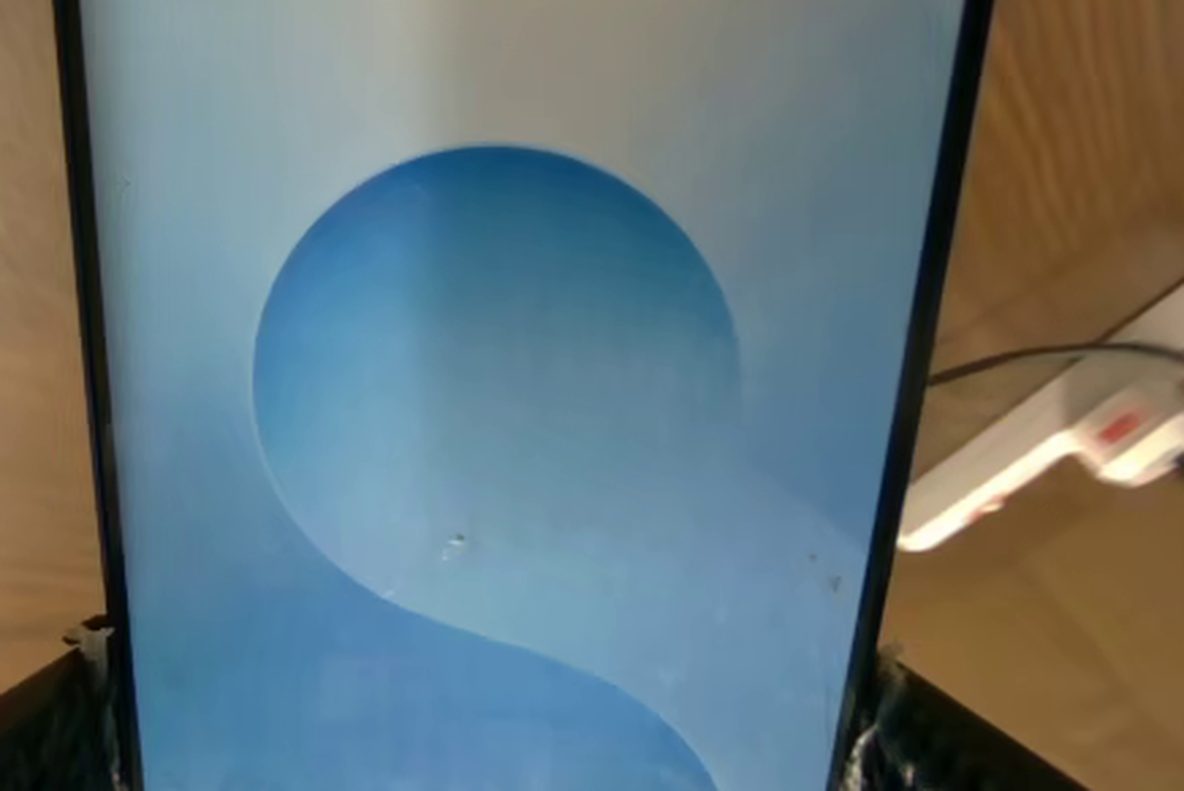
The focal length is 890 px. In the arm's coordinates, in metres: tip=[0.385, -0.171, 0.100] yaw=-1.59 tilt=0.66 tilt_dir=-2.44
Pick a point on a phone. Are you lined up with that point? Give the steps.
Phone: pixel (520, 150)
Going straight down, the gripper lands at: (484, 704)
Error right in the image: about 0.015 m
Error up in the image: about 0.051 m
Image right, in the arm's axes = (cos(yaw), sin(yaw)) = (cos(-1.59), sin(-1.59)) = (-0.019, -1.000)
Image up, in the arm's axes = (-sin(yaw), cos(yaw)) = (1.000, -0.019)
Move = error right * image right + error up * image up = 0.015 * (-0.019, -1.000) + 0.051 * (1.000, -0.019) = (0.051, -0.016) m
Goal = tip + move = (0.385, -0.171) + (0.051, -0.016) = (0.436, -0.187) m
Distance to move = sqrt(0.051^2 + (-0.016)^2) = 0.053 m
Lined up (within 0.02 m)? 0.053 >= 0.02, so no
